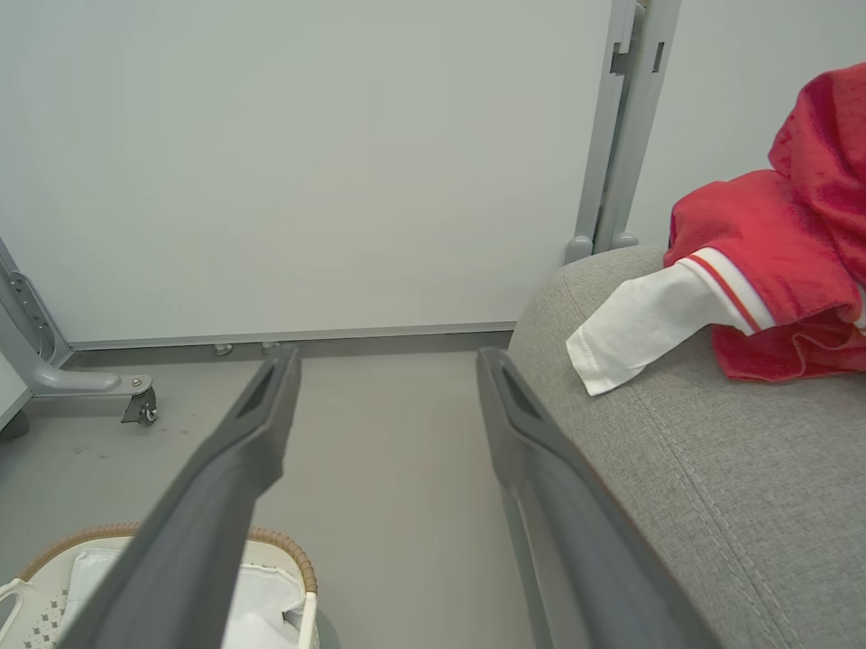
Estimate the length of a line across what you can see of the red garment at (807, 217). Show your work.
Actual span ≈ 16.9 cm
Edges: (807, 84), (807, 376)
Apparent span = 376 - 84 = 292 px
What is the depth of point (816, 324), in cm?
24.2
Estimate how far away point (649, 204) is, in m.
0.677
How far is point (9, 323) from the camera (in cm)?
70.4
